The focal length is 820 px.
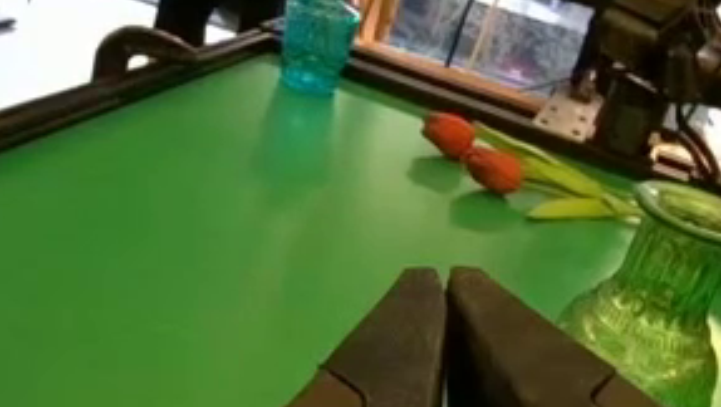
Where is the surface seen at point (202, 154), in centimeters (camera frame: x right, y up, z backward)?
(-11.5, 3.6, -59.3)

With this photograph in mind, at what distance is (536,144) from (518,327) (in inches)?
28.59

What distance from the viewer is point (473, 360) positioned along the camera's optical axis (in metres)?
0.085

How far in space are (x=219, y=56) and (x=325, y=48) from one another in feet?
0.340

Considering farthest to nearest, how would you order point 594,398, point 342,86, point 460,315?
point 342,86, point 460,315, point 594,398

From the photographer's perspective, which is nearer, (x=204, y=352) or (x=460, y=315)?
(x=460, y=315)

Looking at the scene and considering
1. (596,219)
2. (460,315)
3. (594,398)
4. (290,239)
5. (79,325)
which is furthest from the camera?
(596,219)

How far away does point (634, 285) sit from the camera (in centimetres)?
34.7

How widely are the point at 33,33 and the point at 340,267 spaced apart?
3403 mm

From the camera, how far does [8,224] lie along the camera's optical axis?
0.454 meters

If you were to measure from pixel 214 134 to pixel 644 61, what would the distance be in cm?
38.8

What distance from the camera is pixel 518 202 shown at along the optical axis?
0.656 m

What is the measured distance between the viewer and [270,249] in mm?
499

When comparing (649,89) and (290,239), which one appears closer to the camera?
(290,239)

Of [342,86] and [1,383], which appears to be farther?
[342,86]

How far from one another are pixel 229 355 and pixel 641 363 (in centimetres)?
19.1

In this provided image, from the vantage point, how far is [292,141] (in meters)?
0.657

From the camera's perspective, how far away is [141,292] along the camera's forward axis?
0.429 m

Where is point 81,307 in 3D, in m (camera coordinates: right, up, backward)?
(-0.139, -0.051, -0.407)

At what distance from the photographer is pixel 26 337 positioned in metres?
0.376

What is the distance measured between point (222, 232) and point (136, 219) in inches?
2.04

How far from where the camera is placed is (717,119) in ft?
3.613

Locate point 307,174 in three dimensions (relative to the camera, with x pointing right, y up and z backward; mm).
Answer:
(-39, 22, -605)
